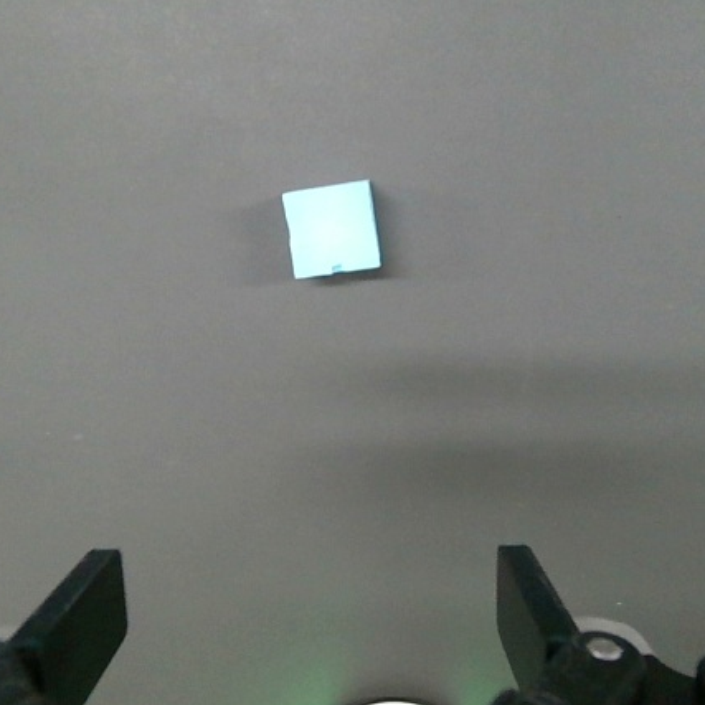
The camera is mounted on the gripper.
How close are the fingertips to the blue block at (327, 217), distance-wise in centimeters?
about 31.8 cm
